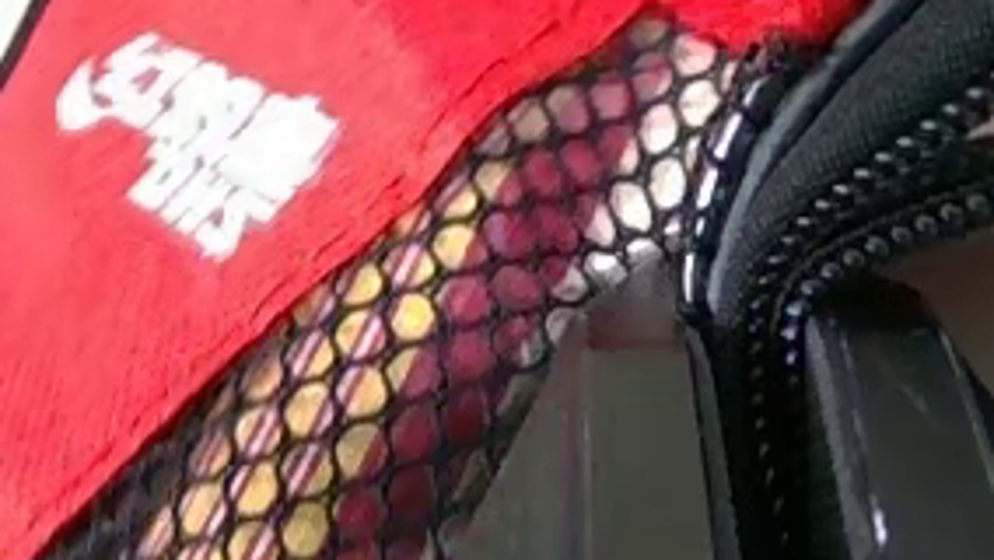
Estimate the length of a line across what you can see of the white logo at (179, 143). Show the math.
Actual span ~ 1.4 cm
Endpoints: (134, 204), (232, 72)
Span in pixels = sqrt((232 - 134)**2 + (204 - 72)**2) = 164 px
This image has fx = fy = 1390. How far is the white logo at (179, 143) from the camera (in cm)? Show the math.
Distance from the camera = focal length * actual span / span in pixels = 1390 * 1.4 / 164 = 11.9 cm
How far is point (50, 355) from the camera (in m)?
0.12
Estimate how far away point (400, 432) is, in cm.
9.7
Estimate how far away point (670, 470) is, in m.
0.07
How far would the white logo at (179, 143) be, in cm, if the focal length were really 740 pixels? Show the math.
Distance from the camera = focal length * actual span / span in pixels = 740 * 1.4 / 164 = 6.3 cm
